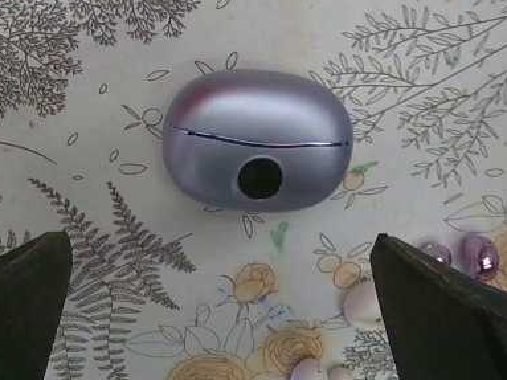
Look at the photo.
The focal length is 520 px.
I'd like to know the width of the glossy lavender charging case @ (256,139). I need it in meters. Tell me briefly. -> Looks like 0.060 meters.
the depth at the glossy lavender charging case @ (256,139), in meters? Answer in a sentence. -> It's 0.162 meters away.
